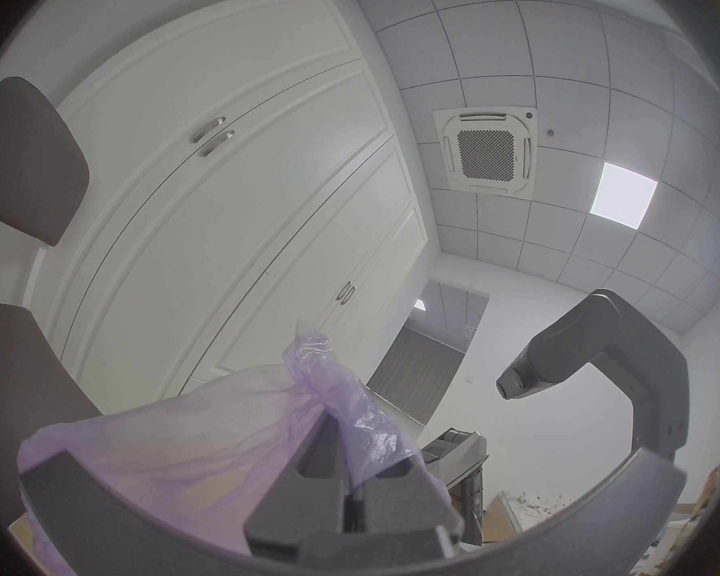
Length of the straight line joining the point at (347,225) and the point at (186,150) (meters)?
approx 0.633 m
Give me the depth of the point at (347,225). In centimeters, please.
Close to 86.8 cm.
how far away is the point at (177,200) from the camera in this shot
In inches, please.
It's roughly 15.6 in from the lens.
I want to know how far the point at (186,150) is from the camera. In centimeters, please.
Depth: 36.7 cm.
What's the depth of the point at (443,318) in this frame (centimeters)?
About 541.1 cm from the camera.
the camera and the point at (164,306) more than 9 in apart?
Yes
